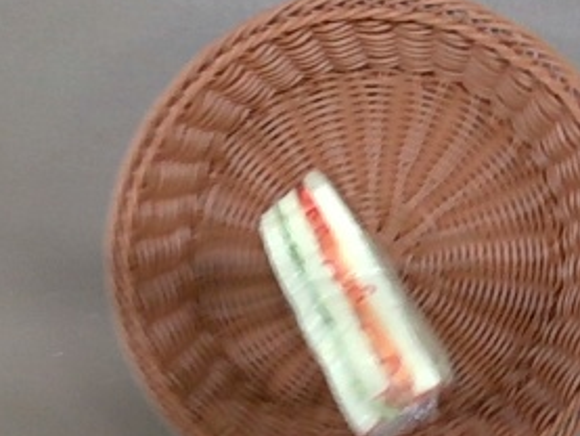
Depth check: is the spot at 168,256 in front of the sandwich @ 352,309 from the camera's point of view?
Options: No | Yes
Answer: No
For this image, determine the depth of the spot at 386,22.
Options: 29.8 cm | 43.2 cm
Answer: 43.2 cm
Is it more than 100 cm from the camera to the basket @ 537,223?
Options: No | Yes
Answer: No
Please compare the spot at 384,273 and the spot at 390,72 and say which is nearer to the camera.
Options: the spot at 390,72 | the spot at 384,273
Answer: the spot at 384,273
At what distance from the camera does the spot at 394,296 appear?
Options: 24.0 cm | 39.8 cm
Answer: 39.8 cm
